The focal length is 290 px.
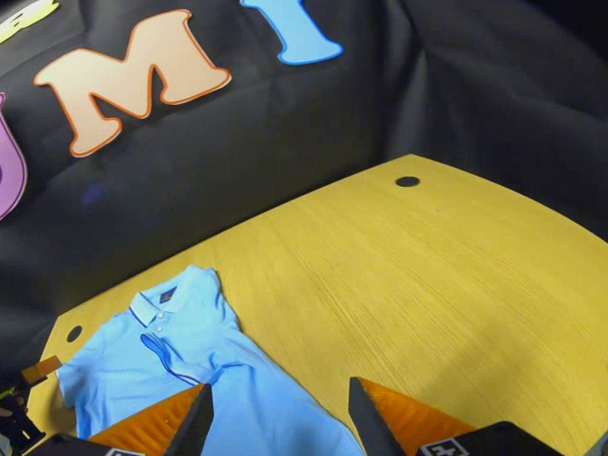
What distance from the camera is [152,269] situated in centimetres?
55.8

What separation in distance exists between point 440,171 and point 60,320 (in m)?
1.05

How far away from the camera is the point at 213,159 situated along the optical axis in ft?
1.82

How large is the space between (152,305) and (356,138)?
62.6cm

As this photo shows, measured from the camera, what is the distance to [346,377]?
0.832 ft

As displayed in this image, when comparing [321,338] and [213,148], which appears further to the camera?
[213,148]

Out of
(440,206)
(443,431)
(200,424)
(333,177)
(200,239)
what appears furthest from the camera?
(333,177)

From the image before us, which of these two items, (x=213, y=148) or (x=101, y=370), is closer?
(x=101, y=370)

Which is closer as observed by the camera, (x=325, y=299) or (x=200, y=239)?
(x=325, y=299)

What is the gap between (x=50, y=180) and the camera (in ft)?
1.30

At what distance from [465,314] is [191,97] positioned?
63.1 cm

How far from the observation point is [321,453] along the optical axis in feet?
0.59

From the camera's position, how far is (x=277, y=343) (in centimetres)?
31.4

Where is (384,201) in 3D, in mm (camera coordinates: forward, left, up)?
(551, -164, 64)

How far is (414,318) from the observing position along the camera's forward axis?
300 millimetres

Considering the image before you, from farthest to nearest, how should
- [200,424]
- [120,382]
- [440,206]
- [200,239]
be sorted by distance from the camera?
[200,239], [440,206], [120,382], [200,424]

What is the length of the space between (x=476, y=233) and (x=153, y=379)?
0.55m

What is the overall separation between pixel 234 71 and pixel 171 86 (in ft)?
0.45

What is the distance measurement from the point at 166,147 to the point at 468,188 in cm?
63.1

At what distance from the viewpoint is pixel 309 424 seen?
0.21 metres

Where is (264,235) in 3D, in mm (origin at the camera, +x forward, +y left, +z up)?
(550, 78, -16)

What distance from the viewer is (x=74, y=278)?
487mm

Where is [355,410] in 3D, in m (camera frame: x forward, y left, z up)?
(0.119, -0.031, -0.109)
